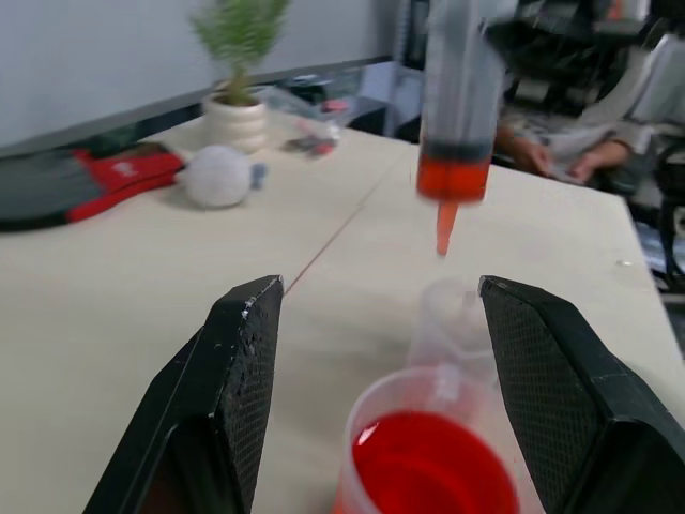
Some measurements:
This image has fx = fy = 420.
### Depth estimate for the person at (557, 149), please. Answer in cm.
117.5

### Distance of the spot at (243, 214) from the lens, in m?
0.524

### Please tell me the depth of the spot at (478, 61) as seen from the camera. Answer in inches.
7.1

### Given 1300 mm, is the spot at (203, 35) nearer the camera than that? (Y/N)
Y.

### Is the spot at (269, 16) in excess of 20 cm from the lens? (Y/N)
Y.

